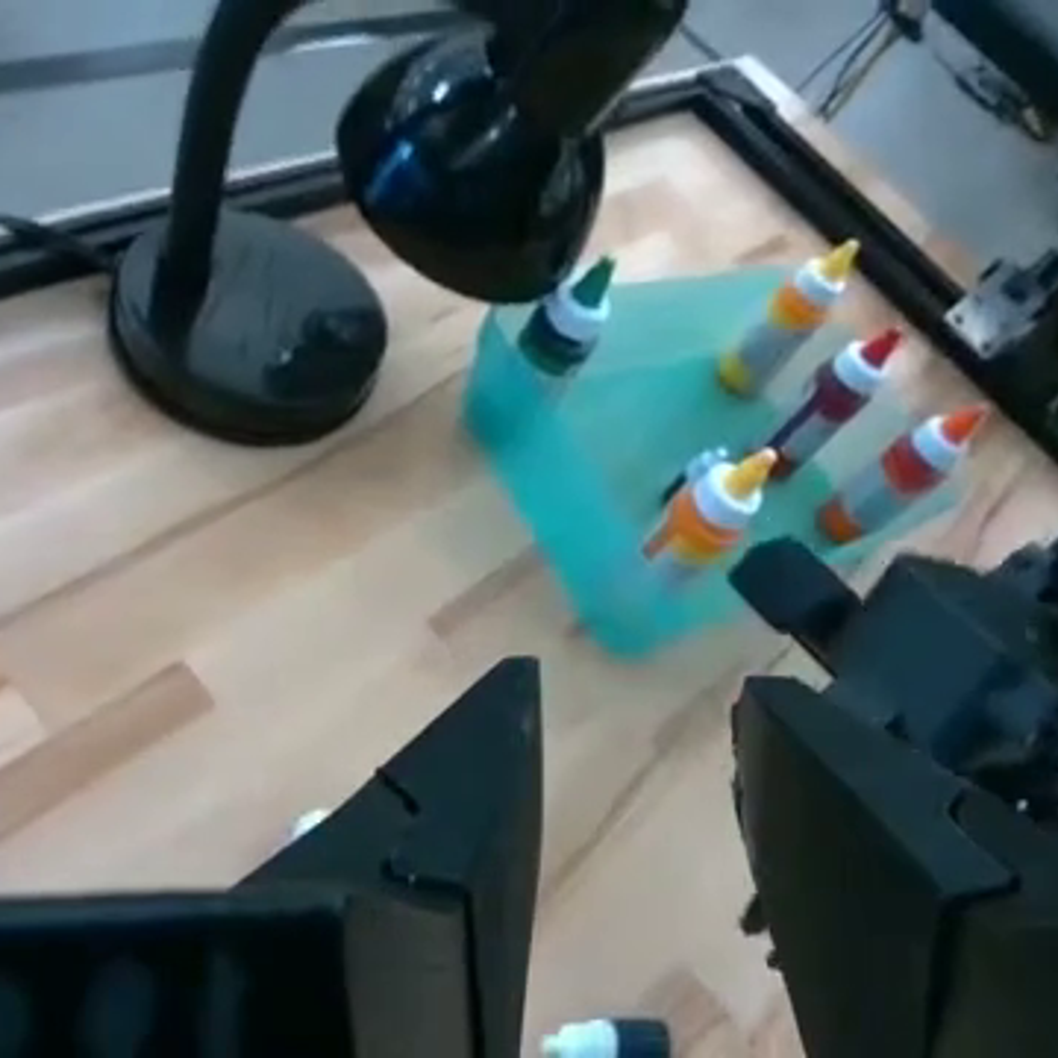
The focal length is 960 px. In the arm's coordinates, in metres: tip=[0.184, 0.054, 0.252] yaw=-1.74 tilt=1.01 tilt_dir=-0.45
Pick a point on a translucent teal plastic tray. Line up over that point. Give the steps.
Translucent teal plastic tray: at (624, 442)
Where the gripper would land: (270, 1017)
Error right in the image ≈ 0.126 m
Error up in the image ≈ 0.268 m
Image right, in the arm's axes = (cos(yaw), sin(yaw)) = (cos(-1.74), sin(-1.74)) = (-0.168, -0.986)
Image up, in the arm's axes = (-sin(yaw), cos(yaw)) = (0.986, -0.168)
Move = error right * image right + error up * image up = 0.126 * (-0.168, -0.986) + 0.268 * (0.986, -0.168) = (0.243, -0.169) m
New position = tip + move = (0.184, 0.054) + (0.243, -0.169) = (0.427, -0.115) m
Distance to move = sqrt(0.243^2 + (-0.169)^2) = 0.296 m
Lined up to begin with (within 0.02 m)? 0.296 >= 0.02, so no
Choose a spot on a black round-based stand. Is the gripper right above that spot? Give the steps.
Black round-based stand: at (257, 371)
Where the gripper would land: (270, 1017)
Error right in the image ≈ -0.053 m
Error up in the image ≈ 0.238 m
Image right, in the arm's axes = (cos(yaw), sin(yaw)) = (cos(-1.74), sin(-1.74)) = (-0.168, -0.986)
Image up, in the arm's axes = (-sin(yaw), cos(yaw)) = (0.986, -0.168)
Move = error right * image right + error up * image up = -0.053 * (-0.168, -0.986) + 0.238 * (0.986, -0.168) = (0.244, 0.012) m
New position = tip + move = (0.184, 0.054) + (0.244, 0.012) = (0.428, 0.066) m
Distance to move = sqrt(0.244^2 + 0.012^2) = 0.244 m
Lined up (within 0.02 m)? 0.244 >= 0.02, so no
